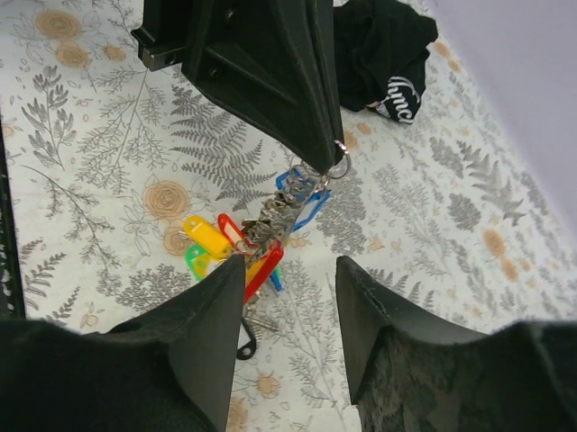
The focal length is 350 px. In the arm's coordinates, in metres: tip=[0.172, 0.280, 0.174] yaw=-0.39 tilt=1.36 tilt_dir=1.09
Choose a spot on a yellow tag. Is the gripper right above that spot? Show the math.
Yellow tag: pixel (199, 229)
Going straight down, the gripper lands at: (215, 329)
Offset right in the picture ≈ -0.024 m
Offset up in the picture ≈ 0.082 m
Picture right, in the arm's axes = (cos(yaw), sin(yaw)) = (cos(-0.39), sin(-0.39)) = (0.925, -0.380)
Picture up, in the arm's axes = (-sin(yaw), cos(yaw)) = (0.380, 0.925)
Move = offset right × picture right + offset up × picture up = -0.024 × (0.925, -0.380) + 0.082 × (0.380, 0.925) = (0.009, 0.085) m
Goal = tip + move = (0.172, 0.280) + (0.009, 0.085) = (0.181, 0.365) m
Length of the move = √(0.009² + 0.085²) = 0.085 m
Lined up (within 0.02 m)? 0.085 ≥ 0.02, so no
